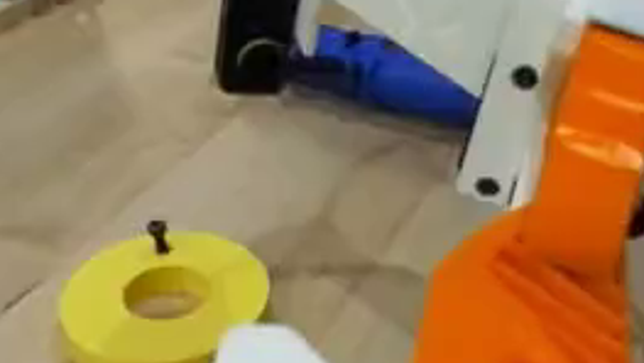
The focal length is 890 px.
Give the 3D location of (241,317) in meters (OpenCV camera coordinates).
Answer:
(-0.034, 0.059, 0.393)

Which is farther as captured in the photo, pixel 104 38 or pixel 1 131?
pixel 104 38

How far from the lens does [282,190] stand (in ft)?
1.644

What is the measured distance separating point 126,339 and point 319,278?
98 mm

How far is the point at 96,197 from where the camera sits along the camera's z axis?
1.626 feet

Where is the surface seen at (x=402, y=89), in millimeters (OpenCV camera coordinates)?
(50, -56, 547)

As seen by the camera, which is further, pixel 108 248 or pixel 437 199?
pixel 437 199

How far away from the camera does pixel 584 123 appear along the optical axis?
18.3 centimetres

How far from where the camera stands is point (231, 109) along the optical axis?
1.892ft

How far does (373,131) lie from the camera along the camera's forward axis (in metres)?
0.554

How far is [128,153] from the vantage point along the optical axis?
53.3 cm

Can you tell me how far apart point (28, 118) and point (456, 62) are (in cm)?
34.0

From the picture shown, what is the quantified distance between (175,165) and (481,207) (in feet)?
0.573

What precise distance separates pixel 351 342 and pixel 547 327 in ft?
0.798

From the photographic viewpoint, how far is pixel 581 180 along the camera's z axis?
178 millimetres

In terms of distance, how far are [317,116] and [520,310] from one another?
1.341 feet

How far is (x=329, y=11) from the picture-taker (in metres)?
0.699

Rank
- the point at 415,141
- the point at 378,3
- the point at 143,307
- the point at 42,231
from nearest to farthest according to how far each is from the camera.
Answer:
1. the point at 378,3
2. the point at 143,307
3. the point at 42,231
4. the point at 415,141

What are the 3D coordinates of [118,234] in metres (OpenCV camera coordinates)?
(-0.100, 0.027, 0.469)

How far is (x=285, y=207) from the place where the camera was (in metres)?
0.488

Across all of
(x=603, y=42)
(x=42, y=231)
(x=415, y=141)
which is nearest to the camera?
(x=603, y=42)

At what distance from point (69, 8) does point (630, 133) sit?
587 millimetres

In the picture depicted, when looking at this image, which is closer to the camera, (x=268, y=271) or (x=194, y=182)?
(x=268, y=271)
